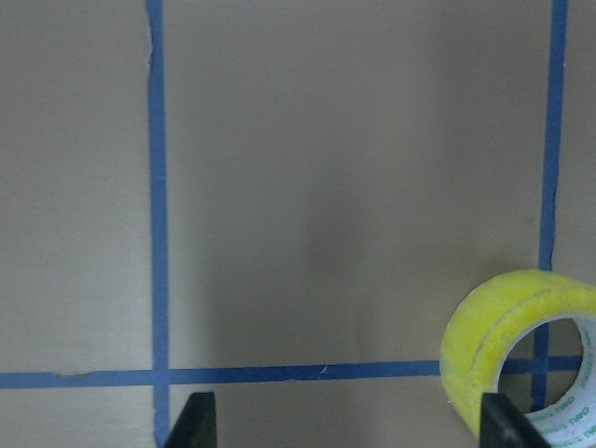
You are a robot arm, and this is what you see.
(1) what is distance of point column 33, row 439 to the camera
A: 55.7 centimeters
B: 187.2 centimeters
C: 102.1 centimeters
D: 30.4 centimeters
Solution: D: 30.4 centimeters
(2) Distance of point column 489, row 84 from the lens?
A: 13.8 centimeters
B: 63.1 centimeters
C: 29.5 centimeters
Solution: C: 29.5 centimeters
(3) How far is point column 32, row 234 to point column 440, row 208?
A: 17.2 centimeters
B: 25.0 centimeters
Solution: B: 25.0 centimeters
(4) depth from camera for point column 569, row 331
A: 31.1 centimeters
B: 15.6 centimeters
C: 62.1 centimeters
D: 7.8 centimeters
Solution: A: 31.1 centimeters
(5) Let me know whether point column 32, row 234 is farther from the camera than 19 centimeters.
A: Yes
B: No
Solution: A: Yes
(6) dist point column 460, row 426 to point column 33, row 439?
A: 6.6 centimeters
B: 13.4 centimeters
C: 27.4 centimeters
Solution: C: 27.4 centimeters
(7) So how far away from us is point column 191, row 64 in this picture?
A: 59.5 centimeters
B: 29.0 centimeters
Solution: B: 29.0 centimeters
